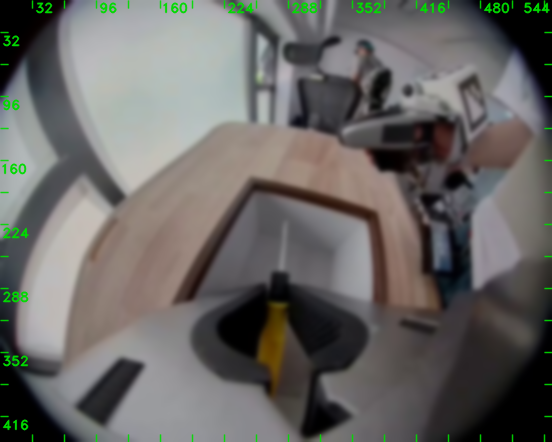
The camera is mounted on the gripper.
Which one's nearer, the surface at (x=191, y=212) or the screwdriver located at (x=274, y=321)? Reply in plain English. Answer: Out of the surface at (x=191, y=212) and the screwdriver located at (x=274, y=321), closest to the camera is the screwdriver located at (x=274, y=321).
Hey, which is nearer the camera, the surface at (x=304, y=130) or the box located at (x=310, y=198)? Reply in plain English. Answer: Comparing how far the surface at (x=304, y=130) and the box located at (x=310, y=198) are from the camera, the nearer is the box located at (x=310, y=198).
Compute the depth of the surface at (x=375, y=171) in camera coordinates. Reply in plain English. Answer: From where the picture was taken, the surface at (x=375, y=171) is about 33.4 cm away.
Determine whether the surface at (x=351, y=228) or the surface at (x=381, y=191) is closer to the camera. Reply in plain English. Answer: Of the surface at (x=351, y=228) and the surface at (x=381, y=191), the shallower in depth is the surface at (x=351, y=228).
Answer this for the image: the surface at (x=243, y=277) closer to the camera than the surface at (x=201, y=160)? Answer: Yes.
